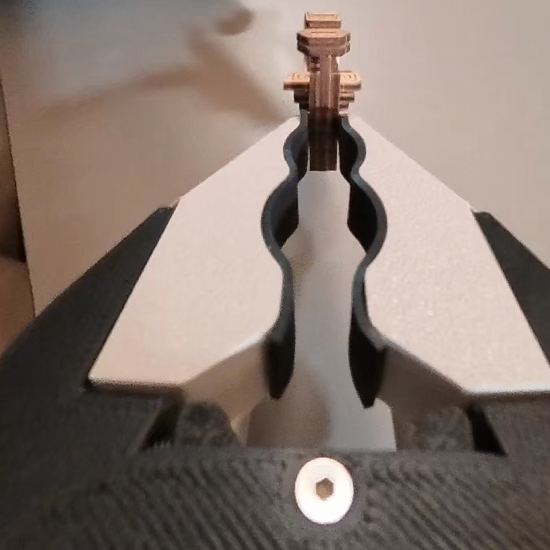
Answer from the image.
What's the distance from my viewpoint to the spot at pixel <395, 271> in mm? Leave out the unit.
81
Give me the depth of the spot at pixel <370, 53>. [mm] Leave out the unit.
212
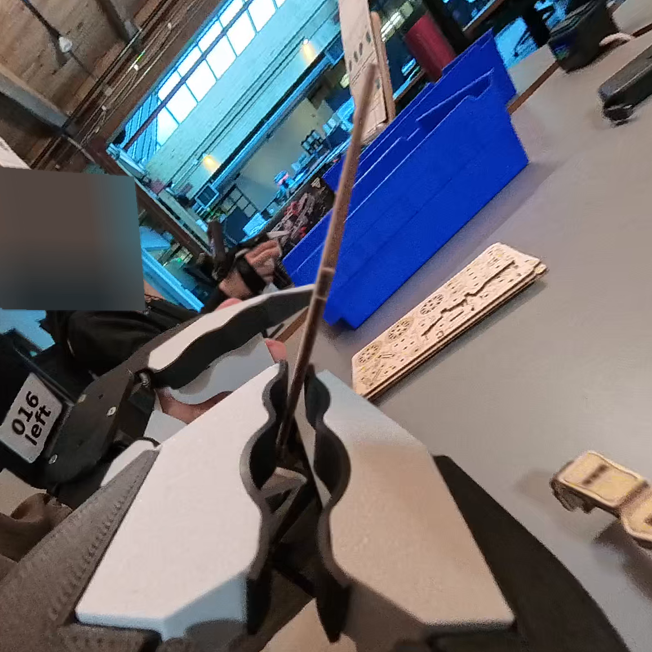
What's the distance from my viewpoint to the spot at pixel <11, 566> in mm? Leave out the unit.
264
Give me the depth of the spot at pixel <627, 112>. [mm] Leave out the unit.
450
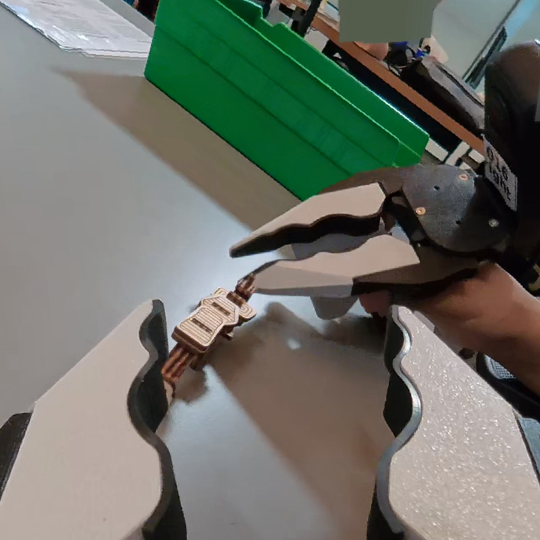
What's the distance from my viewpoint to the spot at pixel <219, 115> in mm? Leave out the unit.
524
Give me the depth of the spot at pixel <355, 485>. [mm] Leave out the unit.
221
